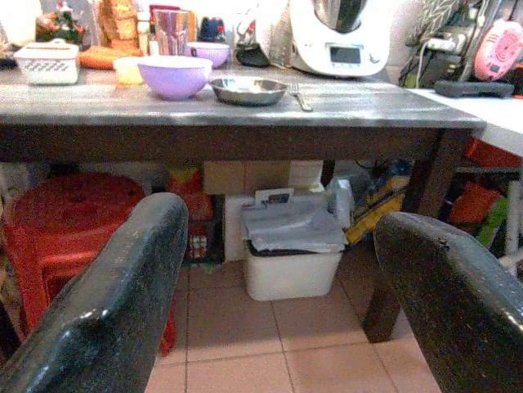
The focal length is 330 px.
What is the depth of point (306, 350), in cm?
98.9
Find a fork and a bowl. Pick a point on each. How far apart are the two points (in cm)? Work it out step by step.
Fork: pixel (307, 110), depth ~ 61.4 cm
Bowl: pixel (191, 71), depth ~ 59.0 cm
Difference across the image ~ 21.9 cm
Depth difference = 61.4 - 59.0 = 2.4 cm
Straight-line distance = sqrt(difference across the image**2 + depth difference**2) = sqrt(21.9**2 + 2.4**2) = 22.0 cm
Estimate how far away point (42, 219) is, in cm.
71.8
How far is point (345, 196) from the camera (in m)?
1.233
